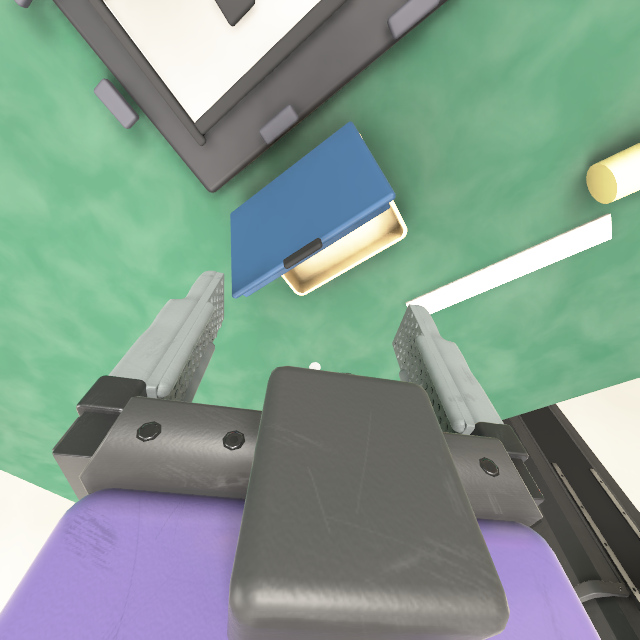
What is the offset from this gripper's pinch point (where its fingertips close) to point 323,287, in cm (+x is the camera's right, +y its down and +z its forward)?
(0.6, -2.4, 10.7)

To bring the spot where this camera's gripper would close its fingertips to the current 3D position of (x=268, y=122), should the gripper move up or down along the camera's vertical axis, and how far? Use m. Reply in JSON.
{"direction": "up", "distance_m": 0.118}

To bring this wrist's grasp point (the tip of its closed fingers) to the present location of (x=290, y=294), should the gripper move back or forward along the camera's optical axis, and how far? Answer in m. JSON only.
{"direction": "forward", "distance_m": 0.113}

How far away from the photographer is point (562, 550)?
521 millimetres

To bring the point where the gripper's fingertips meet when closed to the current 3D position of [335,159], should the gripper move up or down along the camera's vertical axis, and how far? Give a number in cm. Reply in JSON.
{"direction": "up", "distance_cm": 8.4}

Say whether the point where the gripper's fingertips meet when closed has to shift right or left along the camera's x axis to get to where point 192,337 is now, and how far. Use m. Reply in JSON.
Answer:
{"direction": "left", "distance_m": 0.042}

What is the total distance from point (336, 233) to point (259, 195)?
0.08 metres

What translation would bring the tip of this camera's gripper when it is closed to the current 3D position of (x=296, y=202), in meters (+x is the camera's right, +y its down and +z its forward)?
(-0.011, -0.061, 0.007)

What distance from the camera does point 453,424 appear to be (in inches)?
3.83

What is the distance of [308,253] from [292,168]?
0.08 meters

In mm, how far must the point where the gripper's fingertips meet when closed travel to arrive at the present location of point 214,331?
52

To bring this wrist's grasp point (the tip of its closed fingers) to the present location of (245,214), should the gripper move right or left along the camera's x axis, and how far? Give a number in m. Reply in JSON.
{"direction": "left", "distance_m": 0.046}

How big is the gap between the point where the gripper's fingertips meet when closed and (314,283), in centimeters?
9.0

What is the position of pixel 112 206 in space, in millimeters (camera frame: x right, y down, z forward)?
(-163, -89, 231)

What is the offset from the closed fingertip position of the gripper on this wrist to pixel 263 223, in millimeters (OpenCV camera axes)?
(-31, -52, 17)

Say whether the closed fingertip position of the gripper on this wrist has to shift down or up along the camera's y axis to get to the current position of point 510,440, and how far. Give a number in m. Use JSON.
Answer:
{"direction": "down", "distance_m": 0.042}

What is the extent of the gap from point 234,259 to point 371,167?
9.1 cm

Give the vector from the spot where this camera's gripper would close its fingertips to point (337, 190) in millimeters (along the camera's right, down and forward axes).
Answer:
(12, -61, -8)

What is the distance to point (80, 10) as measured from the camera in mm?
162

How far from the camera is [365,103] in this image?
0.618ft
